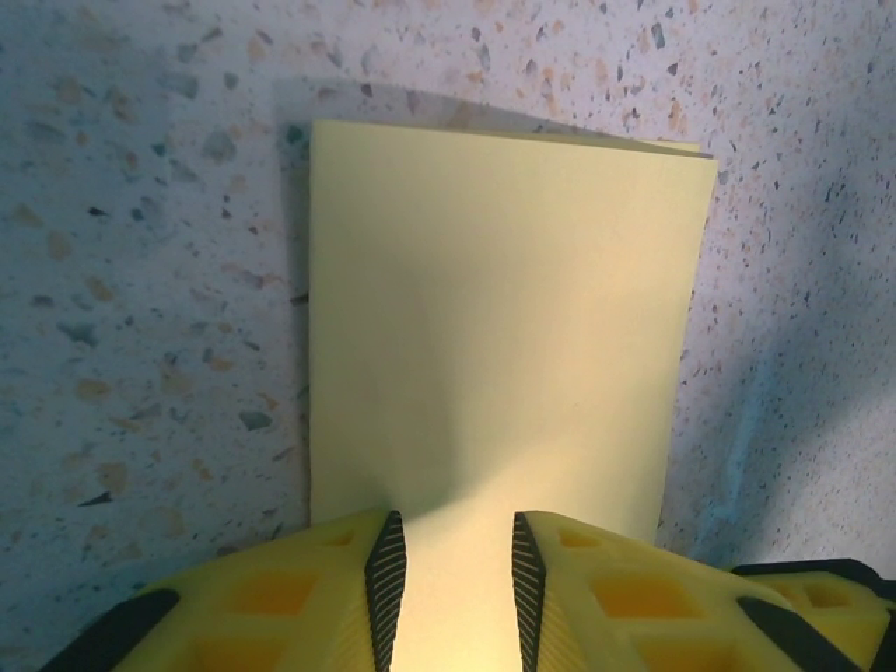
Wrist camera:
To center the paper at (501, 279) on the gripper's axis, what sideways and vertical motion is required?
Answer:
0.7cm right, then 3.9cm up.
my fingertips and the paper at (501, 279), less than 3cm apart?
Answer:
No.
